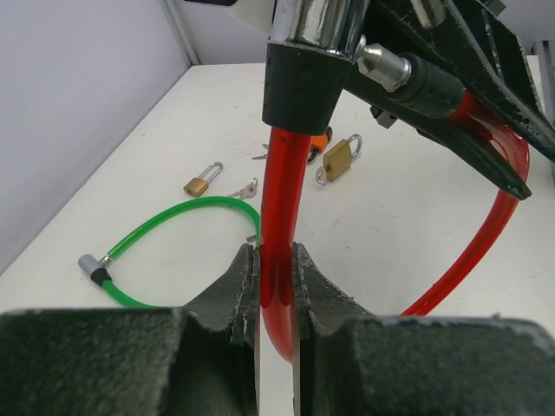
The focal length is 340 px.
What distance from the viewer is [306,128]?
0.096 meters

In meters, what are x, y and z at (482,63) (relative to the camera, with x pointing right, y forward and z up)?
(0.076, 0.125, 0.055)

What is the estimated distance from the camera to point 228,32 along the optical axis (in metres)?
0.773

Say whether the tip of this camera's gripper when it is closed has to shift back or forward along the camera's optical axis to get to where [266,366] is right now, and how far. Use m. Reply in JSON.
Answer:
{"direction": "forward", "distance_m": 0.187}

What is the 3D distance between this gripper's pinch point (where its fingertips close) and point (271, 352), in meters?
0.232

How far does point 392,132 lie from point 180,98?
46.0cm

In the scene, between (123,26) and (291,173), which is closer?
(291,173)

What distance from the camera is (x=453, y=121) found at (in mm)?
137

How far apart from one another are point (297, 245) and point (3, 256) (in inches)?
23.23

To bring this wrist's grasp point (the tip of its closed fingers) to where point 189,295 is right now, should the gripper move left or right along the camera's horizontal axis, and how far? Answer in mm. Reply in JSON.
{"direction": "left", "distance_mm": 107}

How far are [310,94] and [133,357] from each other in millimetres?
77

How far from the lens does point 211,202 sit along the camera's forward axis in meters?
0.498

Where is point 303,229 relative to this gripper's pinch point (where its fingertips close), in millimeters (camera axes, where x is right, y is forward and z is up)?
(33, 286, -5)

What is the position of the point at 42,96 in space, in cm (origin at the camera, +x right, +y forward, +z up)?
(-38.7, 55.4, 18.9)

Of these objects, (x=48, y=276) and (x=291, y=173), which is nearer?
(x=291, y=173)

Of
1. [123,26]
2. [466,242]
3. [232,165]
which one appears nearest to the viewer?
[466,242]

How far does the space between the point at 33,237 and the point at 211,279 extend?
1.158 ft

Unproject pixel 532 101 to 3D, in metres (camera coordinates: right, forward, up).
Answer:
(0.108, 0.142, 0.046)

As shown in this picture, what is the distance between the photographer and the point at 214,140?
0.603 metres

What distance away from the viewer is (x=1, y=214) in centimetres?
52.0

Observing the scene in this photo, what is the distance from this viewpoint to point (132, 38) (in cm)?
69.7

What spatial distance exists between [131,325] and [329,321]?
0.148ft

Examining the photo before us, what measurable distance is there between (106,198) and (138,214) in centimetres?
8.9

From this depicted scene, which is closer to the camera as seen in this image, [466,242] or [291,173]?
[291,173]

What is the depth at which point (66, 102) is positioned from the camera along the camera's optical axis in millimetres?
590

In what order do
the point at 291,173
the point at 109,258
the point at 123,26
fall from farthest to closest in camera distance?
the point at 123,26 → the point at 109,258 → the point at 291,173

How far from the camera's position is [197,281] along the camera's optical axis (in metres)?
0.420
